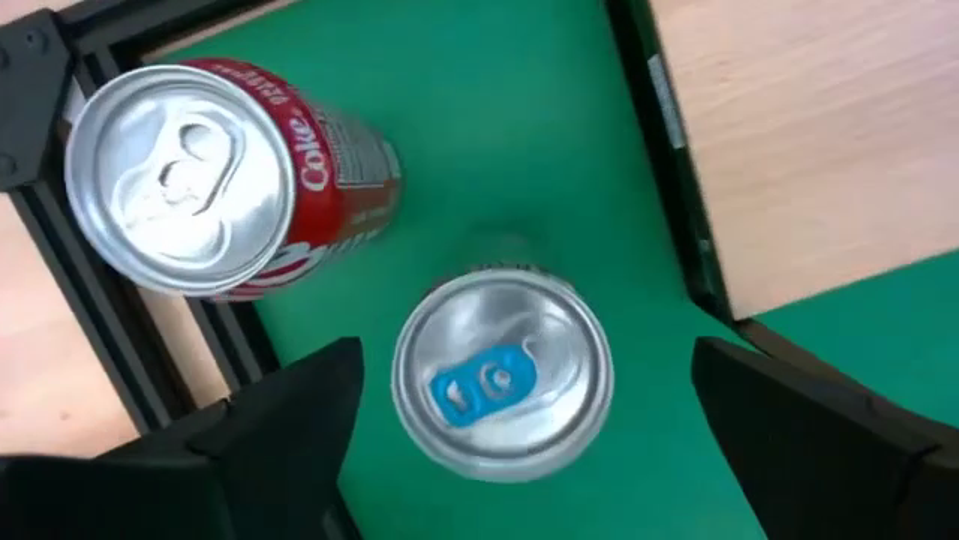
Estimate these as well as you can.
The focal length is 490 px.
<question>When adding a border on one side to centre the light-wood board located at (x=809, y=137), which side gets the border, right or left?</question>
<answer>right</answer>
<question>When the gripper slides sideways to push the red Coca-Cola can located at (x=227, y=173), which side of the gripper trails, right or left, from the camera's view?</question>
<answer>right</answer>
